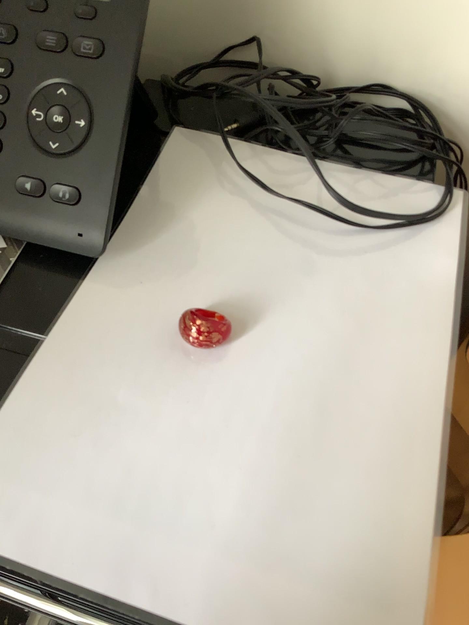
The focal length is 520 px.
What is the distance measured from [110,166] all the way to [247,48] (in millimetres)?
214

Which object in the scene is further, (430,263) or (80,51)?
(430,263)

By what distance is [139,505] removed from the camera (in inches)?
9.1

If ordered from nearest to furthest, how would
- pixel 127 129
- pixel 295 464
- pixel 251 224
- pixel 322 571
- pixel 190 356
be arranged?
1. pixel 322 571
2. pixel 295 464
3. pixel 190 356
4. pixel 251 224
5. pixel 127 129

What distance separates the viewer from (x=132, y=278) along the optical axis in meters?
0.31

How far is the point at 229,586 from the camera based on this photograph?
0.22 metres

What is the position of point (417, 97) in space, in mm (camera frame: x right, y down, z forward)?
(146, -165, 412)

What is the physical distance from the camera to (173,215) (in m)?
0.34

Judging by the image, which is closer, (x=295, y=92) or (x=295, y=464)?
(x=295, y=464)

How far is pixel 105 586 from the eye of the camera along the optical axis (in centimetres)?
22

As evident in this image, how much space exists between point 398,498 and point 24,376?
0.64 feet

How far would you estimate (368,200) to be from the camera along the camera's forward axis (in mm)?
350

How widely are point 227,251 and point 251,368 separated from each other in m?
0.09

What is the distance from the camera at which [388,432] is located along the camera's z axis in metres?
0.25

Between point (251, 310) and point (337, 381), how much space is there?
0.06 m

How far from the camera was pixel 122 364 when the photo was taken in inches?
10.9

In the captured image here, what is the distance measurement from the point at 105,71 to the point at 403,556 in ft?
0.94

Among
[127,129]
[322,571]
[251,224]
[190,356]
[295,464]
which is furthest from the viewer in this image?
[127,129]

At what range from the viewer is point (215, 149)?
38cm

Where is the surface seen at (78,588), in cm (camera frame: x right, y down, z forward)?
(-7, 12, 22)

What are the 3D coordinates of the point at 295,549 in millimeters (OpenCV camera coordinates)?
(27, 105, 224)

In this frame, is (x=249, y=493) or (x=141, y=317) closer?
(x=249, y=493)

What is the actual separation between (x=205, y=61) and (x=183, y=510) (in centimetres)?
38
